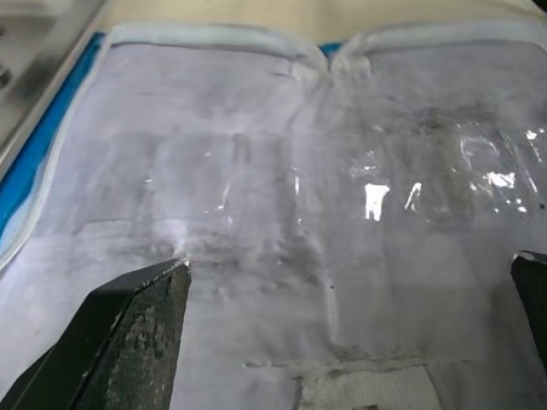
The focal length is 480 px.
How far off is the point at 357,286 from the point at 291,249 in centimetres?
2.0

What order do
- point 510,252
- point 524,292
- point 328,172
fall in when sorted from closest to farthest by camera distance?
1. point 524,292
2. point 510,252
3. point 328,172

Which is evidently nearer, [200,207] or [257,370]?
[257,370]

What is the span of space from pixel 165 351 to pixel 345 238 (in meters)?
0.059

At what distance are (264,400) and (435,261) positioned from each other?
0.054m

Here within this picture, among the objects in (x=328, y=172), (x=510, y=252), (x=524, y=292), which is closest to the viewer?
(x=524, y=292)

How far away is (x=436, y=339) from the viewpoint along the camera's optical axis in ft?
0.338

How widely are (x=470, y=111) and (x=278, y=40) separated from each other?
89mm

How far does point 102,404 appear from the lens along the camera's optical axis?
0.061 m

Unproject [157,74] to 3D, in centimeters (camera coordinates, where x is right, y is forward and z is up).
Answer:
(-4.4, 19.0, 5.0)

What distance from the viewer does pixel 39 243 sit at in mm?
131

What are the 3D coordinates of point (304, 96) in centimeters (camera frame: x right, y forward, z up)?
(1.2, 17.6, 4.0)

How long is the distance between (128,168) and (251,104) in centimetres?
5.0

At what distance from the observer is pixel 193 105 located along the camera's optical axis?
175mm

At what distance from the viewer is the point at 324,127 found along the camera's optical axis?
16.1 cm

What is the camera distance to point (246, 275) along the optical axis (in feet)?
0.397

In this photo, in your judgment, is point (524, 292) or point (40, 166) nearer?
point (524, 292)

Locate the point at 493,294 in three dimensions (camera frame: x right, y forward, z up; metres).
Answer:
(0.052, 0.109, -0.021)

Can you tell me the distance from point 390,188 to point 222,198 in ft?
0.161

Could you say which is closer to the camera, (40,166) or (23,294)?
(23,294)

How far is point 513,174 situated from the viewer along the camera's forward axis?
13.3cm

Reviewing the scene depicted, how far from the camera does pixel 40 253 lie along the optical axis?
0.129 m

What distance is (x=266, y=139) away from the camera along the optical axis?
15.9cm
